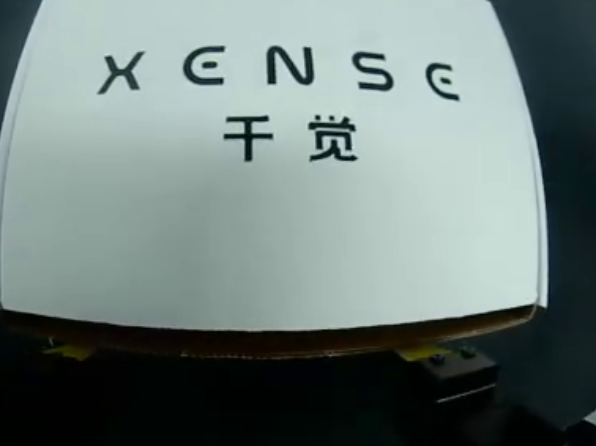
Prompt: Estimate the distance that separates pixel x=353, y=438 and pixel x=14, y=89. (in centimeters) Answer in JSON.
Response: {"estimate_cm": 24.3}

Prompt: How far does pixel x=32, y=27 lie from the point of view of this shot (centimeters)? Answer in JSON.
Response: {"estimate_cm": 12.0}

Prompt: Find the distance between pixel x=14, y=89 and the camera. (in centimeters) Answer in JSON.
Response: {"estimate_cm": 11.5}

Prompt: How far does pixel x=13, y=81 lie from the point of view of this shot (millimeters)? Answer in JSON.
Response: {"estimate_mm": 117}

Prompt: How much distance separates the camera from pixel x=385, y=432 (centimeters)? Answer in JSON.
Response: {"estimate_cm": 13.2}

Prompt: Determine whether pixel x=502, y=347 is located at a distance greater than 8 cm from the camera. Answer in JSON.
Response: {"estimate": true}

